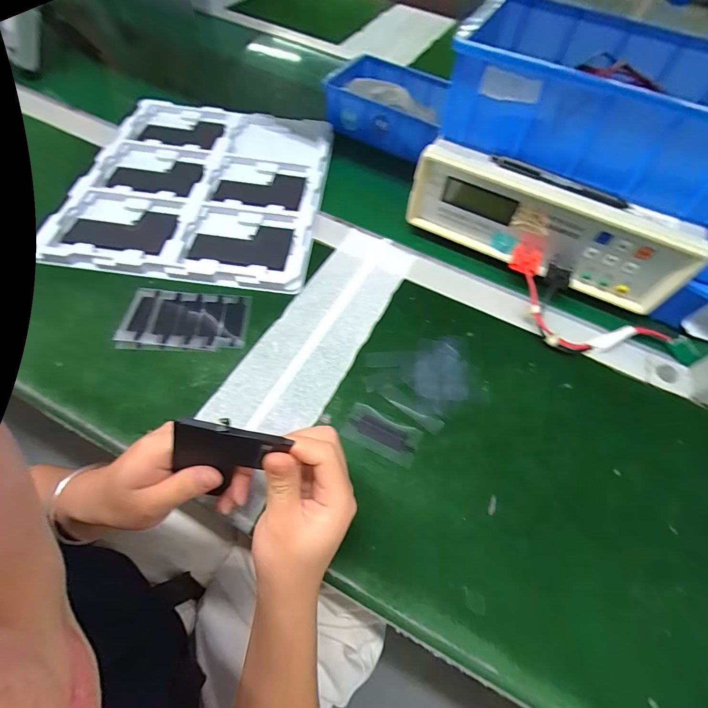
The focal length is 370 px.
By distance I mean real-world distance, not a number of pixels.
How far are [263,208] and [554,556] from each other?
0.46m

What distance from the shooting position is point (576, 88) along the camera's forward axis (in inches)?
12.76

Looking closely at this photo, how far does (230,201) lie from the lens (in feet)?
1.48

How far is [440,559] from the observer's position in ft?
0.92

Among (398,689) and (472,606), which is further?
(398,689)

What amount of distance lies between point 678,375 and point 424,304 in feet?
0.87

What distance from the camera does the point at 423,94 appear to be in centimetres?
56.9

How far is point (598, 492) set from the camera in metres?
0.32

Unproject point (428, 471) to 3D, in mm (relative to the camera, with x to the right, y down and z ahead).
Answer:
(62, 98, 313)

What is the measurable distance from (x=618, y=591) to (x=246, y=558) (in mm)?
336

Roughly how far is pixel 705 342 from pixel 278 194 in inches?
20.76

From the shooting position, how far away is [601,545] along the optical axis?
0.29m

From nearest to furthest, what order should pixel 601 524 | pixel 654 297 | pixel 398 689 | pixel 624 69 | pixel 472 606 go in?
pixel 472 606 → pixel 601 524 → pixel 624 69 → pixel 654 297 → pixel 398 689

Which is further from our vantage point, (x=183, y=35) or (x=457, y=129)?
(x=183, y=35)

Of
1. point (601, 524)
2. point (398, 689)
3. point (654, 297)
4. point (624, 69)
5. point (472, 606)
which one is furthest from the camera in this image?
point (398, 689)

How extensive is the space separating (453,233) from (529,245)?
0.281 ft

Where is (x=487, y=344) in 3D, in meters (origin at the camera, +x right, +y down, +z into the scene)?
(0.139, -0.010, 0.386)

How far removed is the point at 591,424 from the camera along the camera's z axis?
0.35 meters

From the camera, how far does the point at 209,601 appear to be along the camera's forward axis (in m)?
0.40

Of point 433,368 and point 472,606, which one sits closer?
point 472,606

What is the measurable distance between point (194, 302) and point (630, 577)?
0.45 meters

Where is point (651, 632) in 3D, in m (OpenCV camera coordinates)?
(0.213, 0.199, 0.267)

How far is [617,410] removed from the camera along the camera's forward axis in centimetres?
36.2
